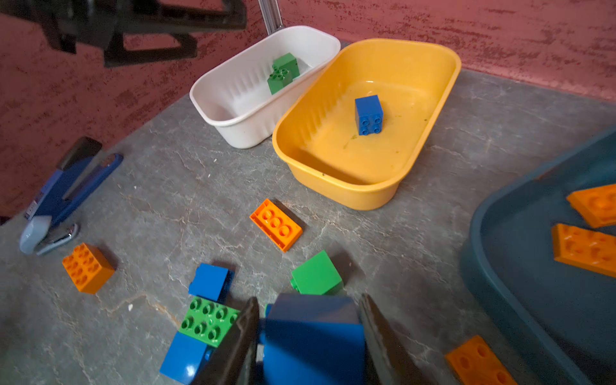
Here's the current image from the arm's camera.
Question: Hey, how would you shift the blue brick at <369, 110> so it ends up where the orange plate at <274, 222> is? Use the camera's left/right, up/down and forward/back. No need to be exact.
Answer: left 124 millimetres, down 138 millimetres and back 28 millimetres

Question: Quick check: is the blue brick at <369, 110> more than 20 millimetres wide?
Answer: yes

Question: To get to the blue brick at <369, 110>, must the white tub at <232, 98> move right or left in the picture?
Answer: right

